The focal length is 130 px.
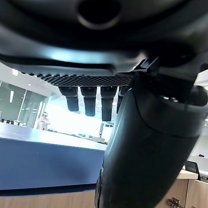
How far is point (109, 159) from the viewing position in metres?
0.07

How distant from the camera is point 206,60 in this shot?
57 millimetres

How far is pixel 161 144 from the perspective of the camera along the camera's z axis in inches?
2.37

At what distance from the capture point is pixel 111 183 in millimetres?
73

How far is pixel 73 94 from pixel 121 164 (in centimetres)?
8.1

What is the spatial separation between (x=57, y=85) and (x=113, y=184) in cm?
7.3

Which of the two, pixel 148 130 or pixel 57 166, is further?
pixel 57 166

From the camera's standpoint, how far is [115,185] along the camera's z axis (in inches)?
2.79

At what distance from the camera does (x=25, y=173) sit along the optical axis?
102mm

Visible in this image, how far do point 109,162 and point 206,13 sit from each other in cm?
7.4

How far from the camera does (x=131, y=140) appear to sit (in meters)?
0.06

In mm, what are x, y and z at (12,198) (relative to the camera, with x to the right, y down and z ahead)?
(-79, 82, 111)

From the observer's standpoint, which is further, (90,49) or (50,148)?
(50,148)

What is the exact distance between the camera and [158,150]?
6.1 centimetres

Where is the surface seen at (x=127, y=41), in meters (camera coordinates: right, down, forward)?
(0.009, -0.023, 0.051)

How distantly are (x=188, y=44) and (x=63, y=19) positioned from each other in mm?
45
